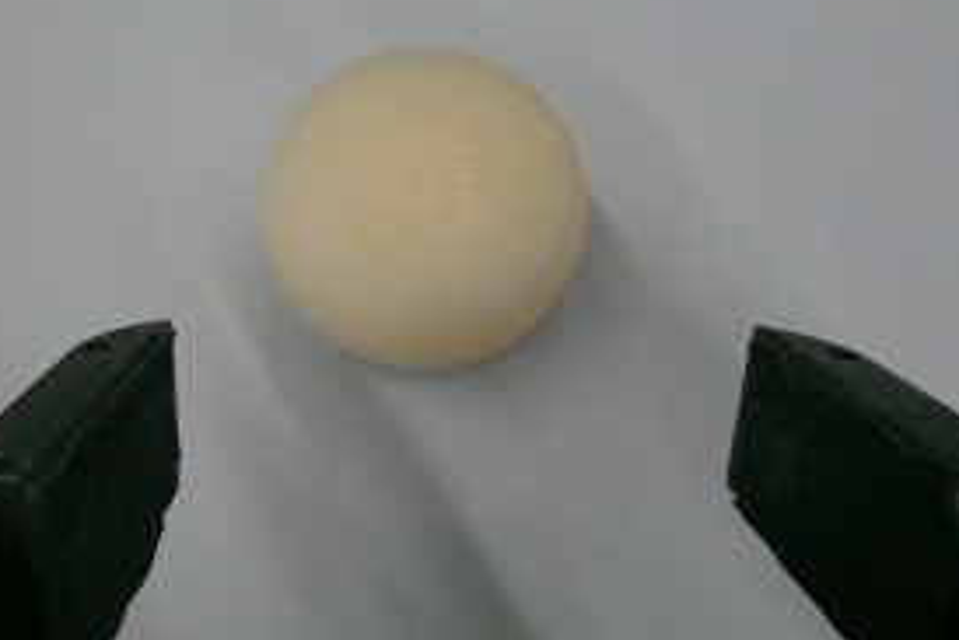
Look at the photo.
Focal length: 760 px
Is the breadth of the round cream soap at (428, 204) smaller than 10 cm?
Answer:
yes
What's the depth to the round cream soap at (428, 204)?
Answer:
~5.7 in
